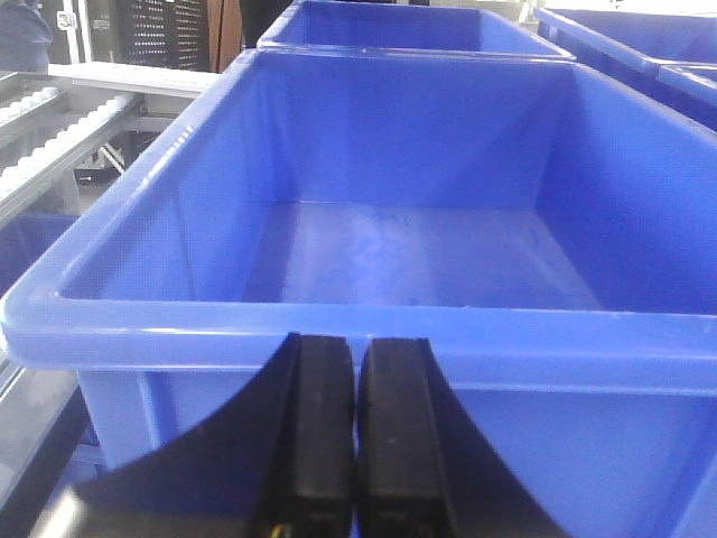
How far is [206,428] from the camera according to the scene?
81 millimetres

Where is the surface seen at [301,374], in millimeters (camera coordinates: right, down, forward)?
(-8, 24, 100)

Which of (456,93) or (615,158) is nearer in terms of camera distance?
(615,158)

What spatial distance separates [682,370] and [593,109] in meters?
0.390

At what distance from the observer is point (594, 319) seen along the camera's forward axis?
18.2cm

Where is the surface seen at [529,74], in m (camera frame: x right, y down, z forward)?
(0.187, -0.171, 0.569)

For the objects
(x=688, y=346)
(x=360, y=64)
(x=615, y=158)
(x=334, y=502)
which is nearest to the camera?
(x=334, y=502)

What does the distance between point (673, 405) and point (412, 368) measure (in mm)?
140

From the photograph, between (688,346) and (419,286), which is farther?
(419,286)

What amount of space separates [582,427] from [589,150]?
37.5cm

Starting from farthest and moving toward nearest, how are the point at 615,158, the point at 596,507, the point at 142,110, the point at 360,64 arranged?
the point at 142,110
the point at 360,64
the point at 615,158
the point at 596,507

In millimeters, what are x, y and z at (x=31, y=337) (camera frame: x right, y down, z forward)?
(-94, 29, 168)

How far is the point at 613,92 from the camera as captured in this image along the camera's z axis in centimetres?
47.3

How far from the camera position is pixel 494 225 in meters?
0.601

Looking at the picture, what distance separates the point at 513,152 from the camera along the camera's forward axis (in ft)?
1.994

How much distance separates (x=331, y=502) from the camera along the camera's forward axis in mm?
75

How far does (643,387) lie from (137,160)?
245 mm

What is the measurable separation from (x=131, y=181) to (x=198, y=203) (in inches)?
3.06

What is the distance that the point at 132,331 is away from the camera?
16.9 centimetres

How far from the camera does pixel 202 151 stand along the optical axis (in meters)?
0.348

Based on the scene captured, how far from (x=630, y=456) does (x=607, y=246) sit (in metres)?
0.294

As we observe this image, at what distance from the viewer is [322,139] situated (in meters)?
0.607
